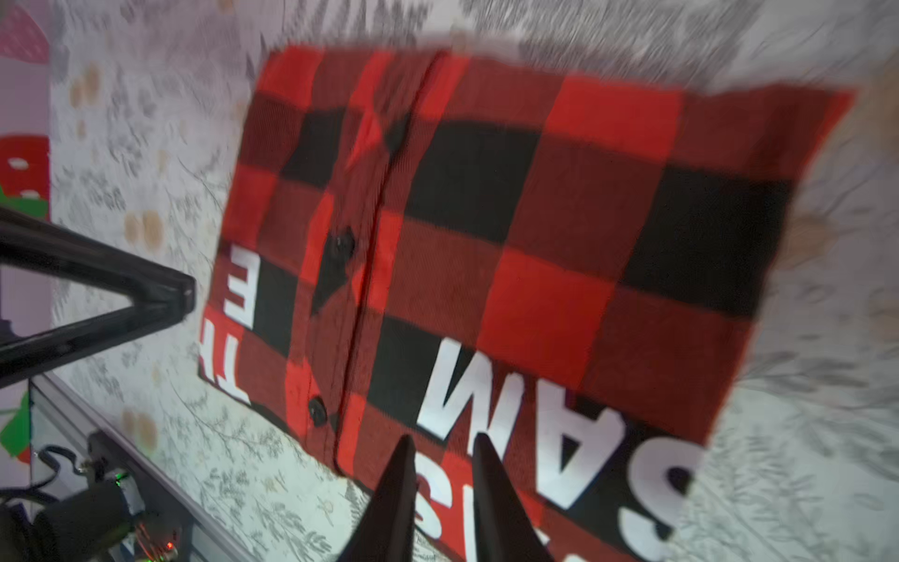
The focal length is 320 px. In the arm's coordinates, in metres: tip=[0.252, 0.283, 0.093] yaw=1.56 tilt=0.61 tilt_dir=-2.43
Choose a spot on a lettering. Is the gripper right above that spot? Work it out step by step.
Lettering: pixel (486, 389)
Where the gripper would land: (485, 396)
Offset right in the image ≈ 0.001 m
Offset up in the image ≈ 0.003 m
Image right, in the arm's axes = (cos(yaw), sin(yaw)) = (cos(1.56), sin(1.56)) = (0.011, 1.000)
Image up, in the arm's axes = (-sin(yaw), cos(yaw)) = (-1.000, 0.011)
Move = offset right × image right + offset up × image up = 0.001 × (0.011, 1.000) + 0.003 × (-1.000, 0.011) = (-0.003, 0.001) m
Target = tip + move = (0.252, 0.283) + (-0.003, 0.001) = (0.249, 0.284) m
Length of the move = √((-0.003)² + 0.001²) = 0.003 m
Lined up (within 0.02 m)? 0.003 < 0.02, so yes
